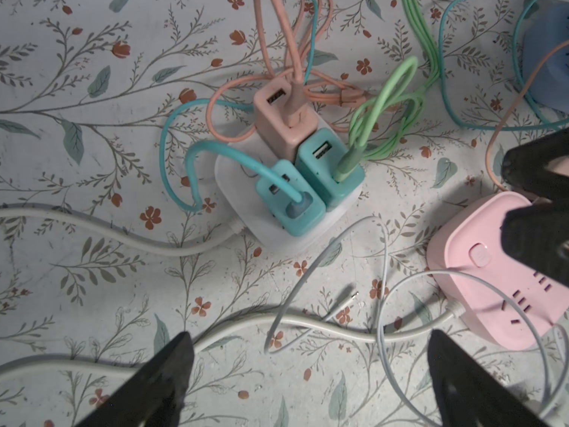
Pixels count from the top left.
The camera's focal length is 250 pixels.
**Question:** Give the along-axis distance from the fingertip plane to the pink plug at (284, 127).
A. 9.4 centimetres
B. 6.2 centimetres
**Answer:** A.

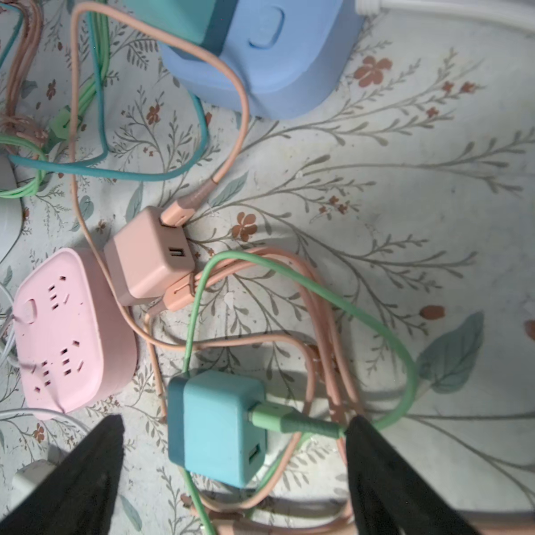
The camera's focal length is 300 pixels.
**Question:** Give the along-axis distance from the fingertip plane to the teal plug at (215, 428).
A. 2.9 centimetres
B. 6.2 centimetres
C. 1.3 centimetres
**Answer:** A.

